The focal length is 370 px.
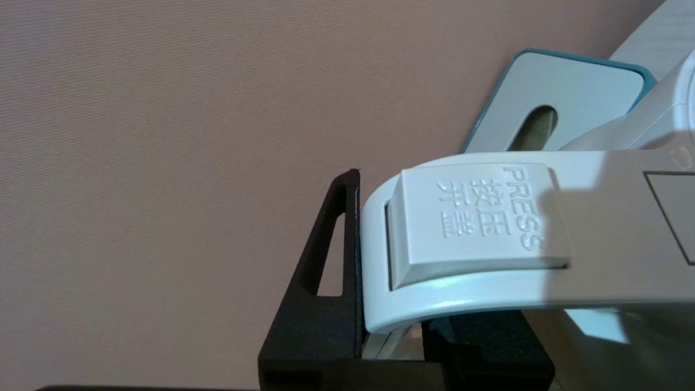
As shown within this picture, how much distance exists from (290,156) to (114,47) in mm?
136

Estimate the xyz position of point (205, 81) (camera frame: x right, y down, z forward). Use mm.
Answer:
(-99, -79, 263)

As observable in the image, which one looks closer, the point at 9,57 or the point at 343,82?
the point at 9,57

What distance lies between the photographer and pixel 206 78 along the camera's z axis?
26.3cm

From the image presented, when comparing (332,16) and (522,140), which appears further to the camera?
(522,140)

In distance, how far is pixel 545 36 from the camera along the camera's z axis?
0.347m

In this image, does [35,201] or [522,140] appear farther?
[522,140]

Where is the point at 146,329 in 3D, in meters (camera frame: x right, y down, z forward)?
(-0.177, 0.118, 0.330)

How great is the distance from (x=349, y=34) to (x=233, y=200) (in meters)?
0.159

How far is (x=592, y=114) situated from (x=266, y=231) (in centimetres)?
28.2

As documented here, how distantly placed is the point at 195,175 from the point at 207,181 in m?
0.010

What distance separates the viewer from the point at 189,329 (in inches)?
13.62

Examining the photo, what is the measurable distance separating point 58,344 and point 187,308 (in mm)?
100

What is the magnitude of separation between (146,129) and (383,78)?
182mm

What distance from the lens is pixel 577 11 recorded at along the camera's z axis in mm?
348

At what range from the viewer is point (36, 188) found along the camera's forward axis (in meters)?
0.255

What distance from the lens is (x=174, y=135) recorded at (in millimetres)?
271

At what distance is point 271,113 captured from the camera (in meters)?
0.289

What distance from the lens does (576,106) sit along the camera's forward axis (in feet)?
0.994

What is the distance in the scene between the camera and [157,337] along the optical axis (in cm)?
33.8

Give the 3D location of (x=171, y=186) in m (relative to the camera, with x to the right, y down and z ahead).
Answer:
(-0.133, -0.007, 0.286)
